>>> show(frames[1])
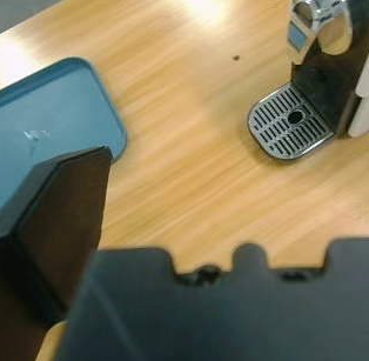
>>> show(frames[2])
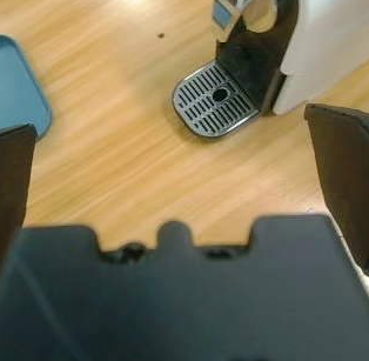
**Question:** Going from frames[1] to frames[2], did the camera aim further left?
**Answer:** no

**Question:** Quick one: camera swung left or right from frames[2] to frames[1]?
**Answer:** left

